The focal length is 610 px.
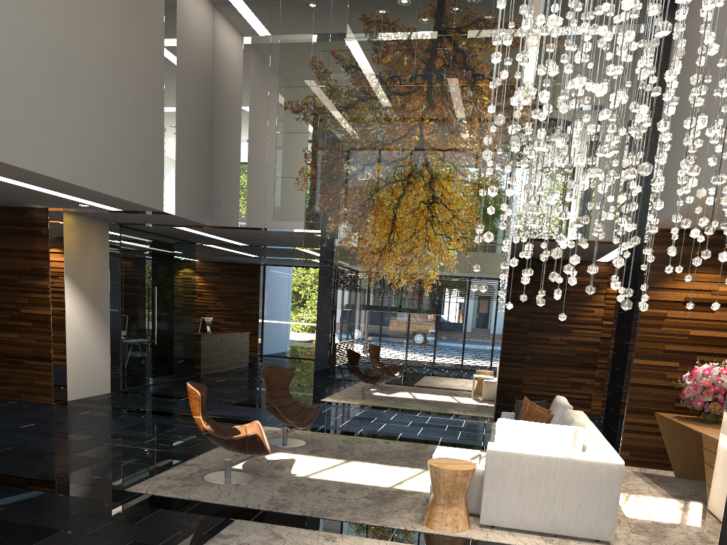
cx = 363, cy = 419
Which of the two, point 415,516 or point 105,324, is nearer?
point 415,516

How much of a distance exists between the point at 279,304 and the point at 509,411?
9986 mm

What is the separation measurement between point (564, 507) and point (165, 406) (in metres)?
6.64

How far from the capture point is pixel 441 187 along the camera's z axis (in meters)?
7.83

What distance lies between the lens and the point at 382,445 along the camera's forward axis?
7731mm

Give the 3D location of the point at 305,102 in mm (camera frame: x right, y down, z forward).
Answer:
(-759, -4161, 8032)

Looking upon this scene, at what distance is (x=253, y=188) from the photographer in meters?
9.31

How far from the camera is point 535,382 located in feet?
38.3

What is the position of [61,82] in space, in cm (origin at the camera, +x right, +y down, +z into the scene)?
(-306, -342, 621)

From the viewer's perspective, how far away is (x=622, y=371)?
7.73 meters

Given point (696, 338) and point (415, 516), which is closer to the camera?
point (415, 516)

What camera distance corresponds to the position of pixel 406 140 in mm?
7830

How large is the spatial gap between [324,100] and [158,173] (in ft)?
7.77

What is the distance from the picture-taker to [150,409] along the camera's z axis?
915 centimetres

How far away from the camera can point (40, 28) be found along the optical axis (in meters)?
5.87

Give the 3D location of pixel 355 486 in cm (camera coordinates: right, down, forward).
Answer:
(-8, 64, 589)

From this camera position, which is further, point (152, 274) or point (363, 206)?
point (152, 274)

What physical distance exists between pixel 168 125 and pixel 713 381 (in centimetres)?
735

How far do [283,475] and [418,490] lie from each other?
4.43ft

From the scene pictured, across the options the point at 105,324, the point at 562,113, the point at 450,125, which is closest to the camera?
the point at 562,113

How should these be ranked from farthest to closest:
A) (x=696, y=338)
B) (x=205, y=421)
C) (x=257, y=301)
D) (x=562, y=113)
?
(x=257, y=301) → (x=696, y=338) → (x=205, y=421) → (x=562, y=113)

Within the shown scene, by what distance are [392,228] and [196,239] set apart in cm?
546

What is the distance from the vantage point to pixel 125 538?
14.2ft
